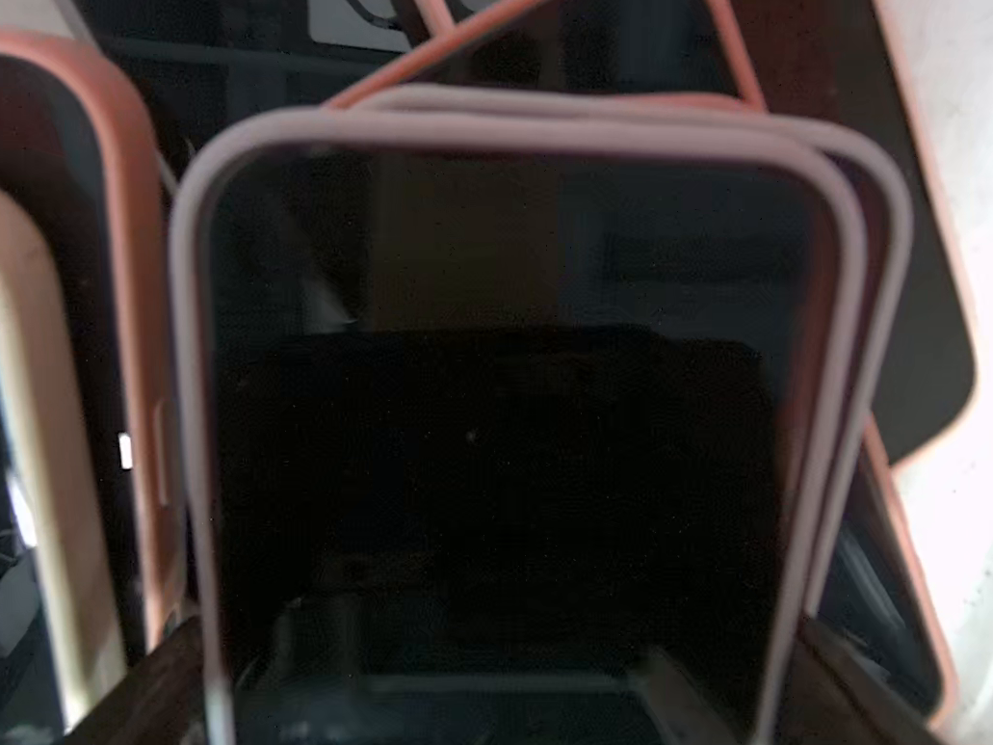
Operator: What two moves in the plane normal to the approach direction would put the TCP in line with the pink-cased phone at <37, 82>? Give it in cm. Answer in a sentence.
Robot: Go 5.8 cm to the left and 7.3 cm up.
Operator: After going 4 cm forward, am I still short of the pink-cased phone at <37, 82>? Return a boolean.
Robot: false
